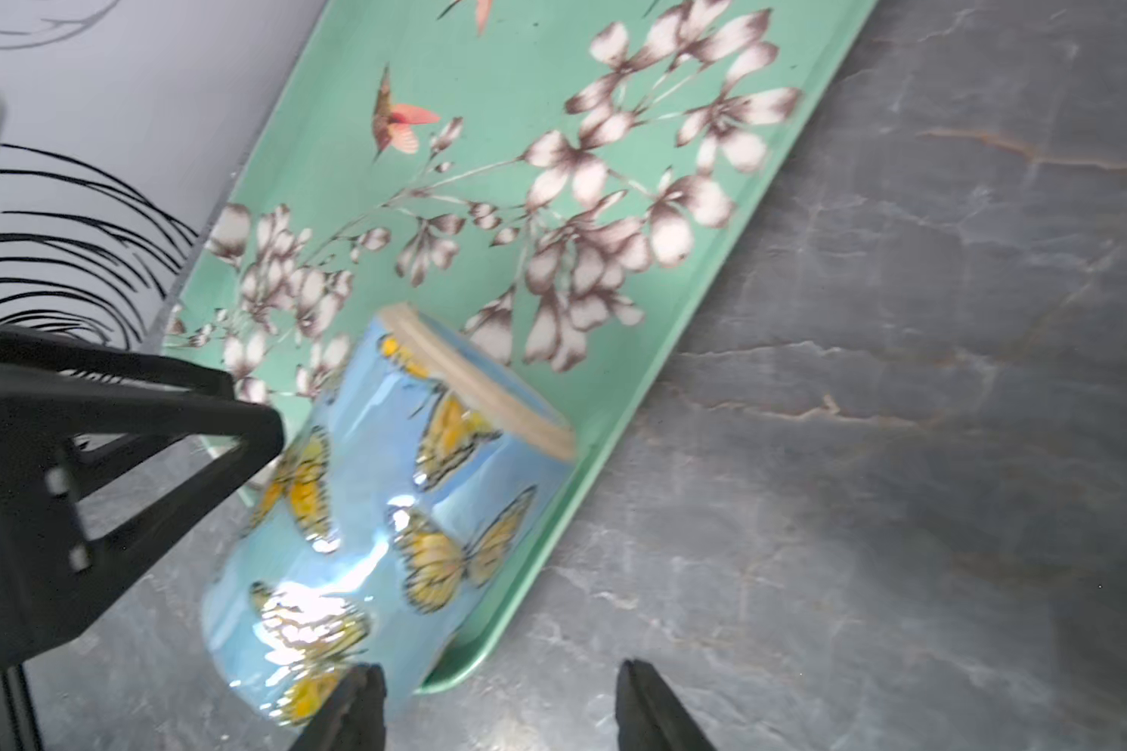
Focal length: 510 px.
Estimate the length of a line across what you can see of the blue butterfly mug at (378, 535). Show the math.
Real size ≈ 7.3 cm
Edge pixels: (277, 463), (475, 605)
Size in pixels = √((475 − 277)² + (605 − 463)²) = 244 px
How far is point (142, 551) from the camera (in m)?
0.15
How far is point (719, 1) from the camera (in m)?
0.21
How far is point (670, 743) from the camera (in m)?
0.07
